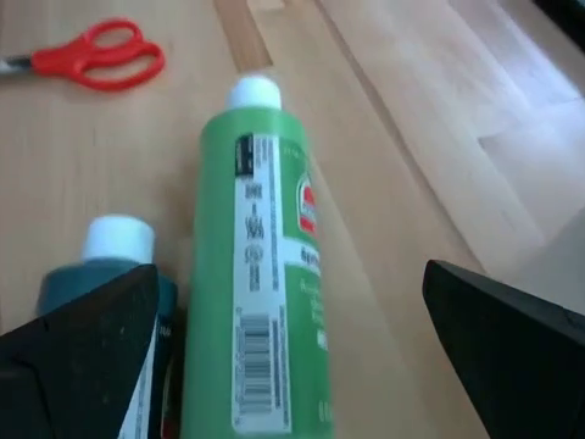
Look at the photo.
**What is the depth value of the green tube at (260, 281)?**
Depth: 13.3 cm.

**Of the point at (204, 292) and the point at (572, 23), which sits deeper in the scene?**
The point at (572, 23) is further.

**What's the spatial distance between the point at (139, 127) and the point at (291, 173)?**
11.1 cm

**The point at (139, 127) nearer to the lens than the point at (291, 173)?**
nope

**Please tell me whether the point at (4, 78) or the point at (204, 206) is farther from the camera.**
Probably the point at (4, 78).

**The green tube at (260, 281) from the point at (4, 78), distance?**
approx 21.8 cm

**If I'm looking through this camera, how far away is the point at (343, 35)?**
That's 26.0 cm.

